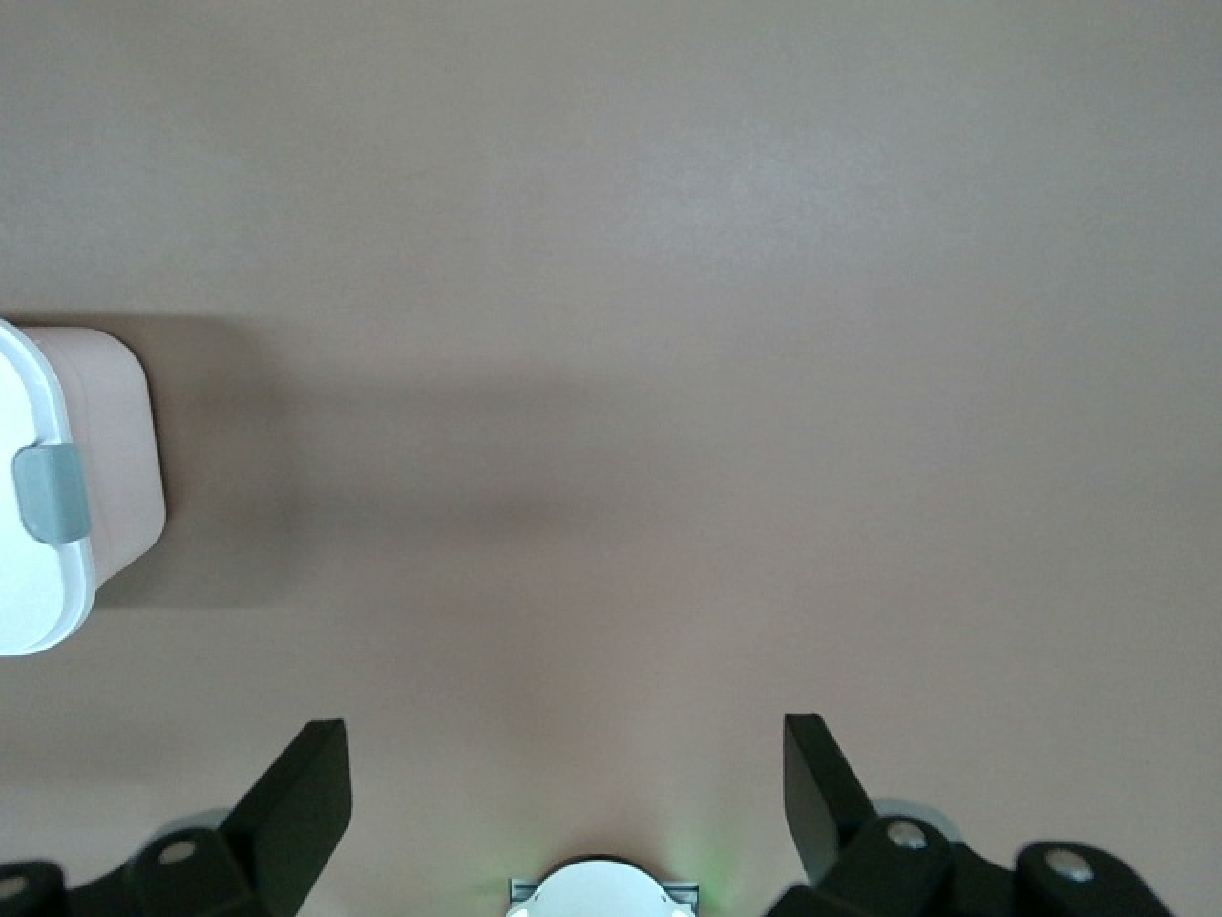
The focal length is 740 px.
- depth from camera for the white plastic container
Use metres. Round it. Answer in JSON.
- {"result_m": 0.48}
